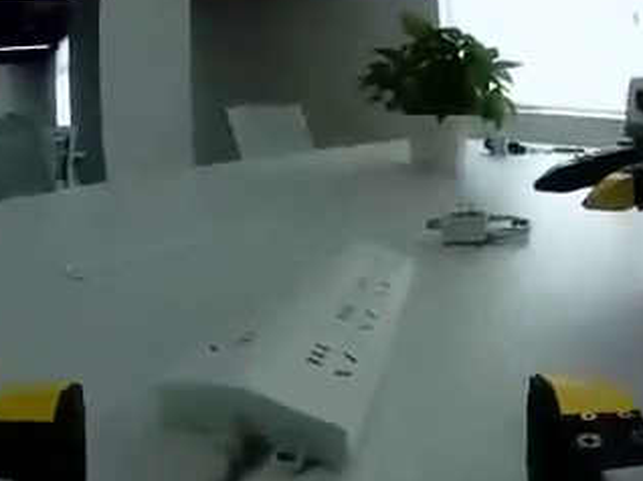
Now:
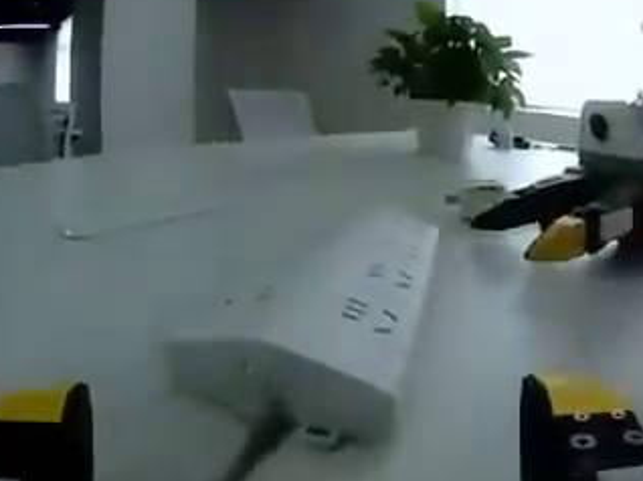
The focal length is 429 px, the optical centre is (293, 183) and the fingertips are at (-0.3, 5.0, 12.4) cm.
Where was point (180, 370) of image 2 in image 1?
[173, 407]
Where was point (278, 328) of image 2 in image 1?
[256, 372]
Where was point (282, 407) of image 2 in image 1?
[257, 437]
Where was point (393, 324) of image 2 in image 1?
[353, 366]
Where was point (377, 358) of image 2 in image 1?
[335, 398]
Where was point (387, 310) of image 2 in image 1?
[348, 353]
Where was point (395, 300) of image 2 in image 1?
[357, 342]
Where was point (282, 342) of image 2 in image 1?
[256, 387]
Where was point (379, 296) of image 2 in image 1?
[343, 339]
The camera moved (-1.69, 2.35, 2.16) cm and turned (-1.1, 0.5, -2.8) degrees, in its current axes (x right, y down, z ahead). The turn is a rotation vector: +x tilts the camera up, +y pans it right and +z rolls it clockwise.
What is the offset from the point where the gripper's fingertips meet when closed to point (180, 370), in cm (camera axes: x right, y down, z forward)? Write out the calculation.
Same point in image 1: (173, 407)
Lens distortion: too large to triangulate
Estimated depth ~ 14.6 cm
Right of the camera ~ -4.2 cm
Down from the camera ~ 7.0 cm
From the fingertips = (right, down, depth) - fingertips = (-4.2, 7.0, 14.6) - (-0.3, 5.0, 12.4) = (-3.9, 2.0, 2.2) cm
If I closed now, would that point be between the fingertips? no
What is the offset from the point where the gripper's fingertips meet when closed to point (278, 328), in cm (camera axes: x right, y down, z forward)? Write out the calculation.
Same point in image 1: (256, 372)
Lens distortion: too large to triangulate
Estimated depth ~ 14.2 cm
Right of the camera ~ -0.5 cm
Down from the camera ~ 5.0 cm
From the fingertips = (right, down, depth) - fingertips = (-0.5, 5.0, 14.2) - (-0.3, 5.0, 12.4) = (-0.2, 0.0, 1.8) cm
If I closed now, would that point be between the fingertips? no
